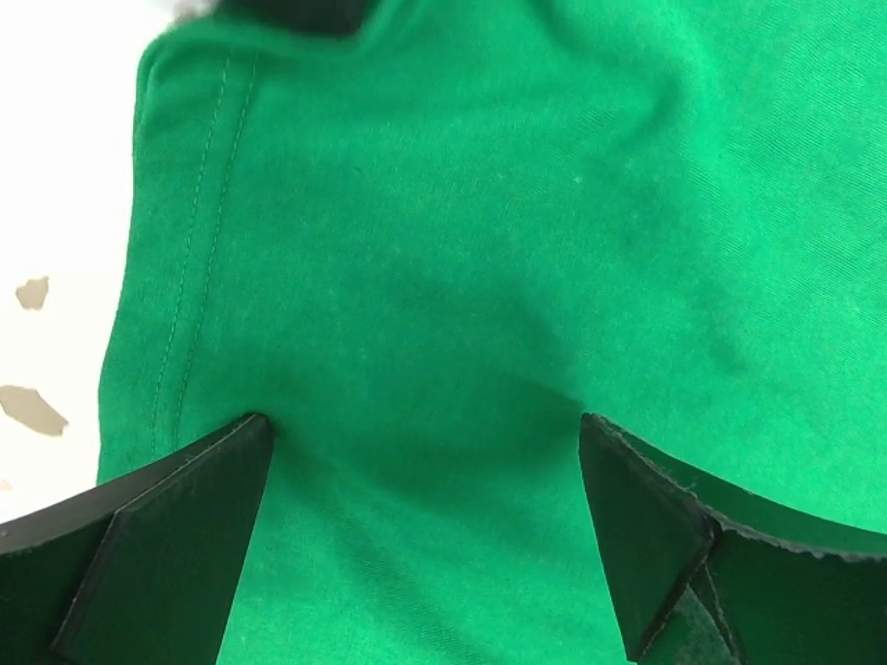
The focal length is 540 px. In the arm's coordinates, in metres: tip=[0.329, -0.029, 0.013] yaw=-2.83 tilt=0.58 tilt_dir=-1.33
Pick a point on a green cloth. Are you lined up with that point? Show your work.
Green cloth: at (458, 229)
Going straight down, the gripper lands at: (422, 426)
Offset right in the image ≈ 0.009 m
Offset up in the image ≈ 0.054 m
Image right, in the arm's axes = (cos(yaw), sin(yaw)) = (cos(-2.83), sin(-2.83)) = (-0.952, -0.307)
Image up, in the arm's axes = (-sin(yaw), cos(yaw)) = (0.307, -0.952)
Move = offset right * image right + offset up * image up = 0.009 * (-0.952, -0.307) + 0.054 * (0.307, -0.952) = (0.008, -0.054) m
New position = tip + move = (0.329, -0.029) + (0.008, -0.054) = (0.337, -0.083) m
Distance to move = sqrt(0.008^2 + (-0.054)^2) = 0.055 m
Lined up (within 0.02 m)? 0.055 >= 0.02, so no
